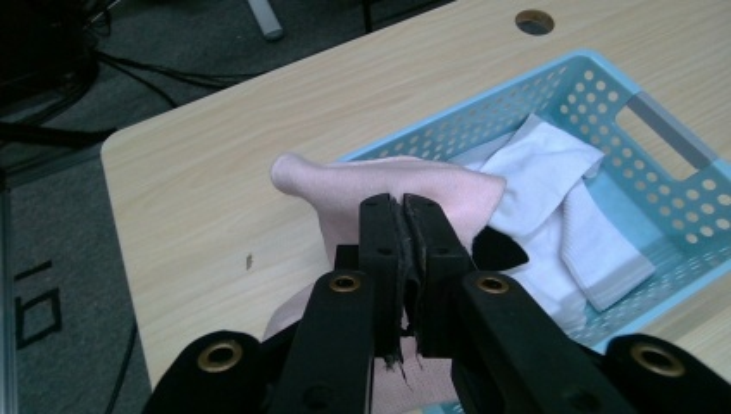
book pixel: No book in this image.
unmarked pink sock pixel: (387, 185)
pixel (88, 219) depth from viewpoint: 112.3 cm.
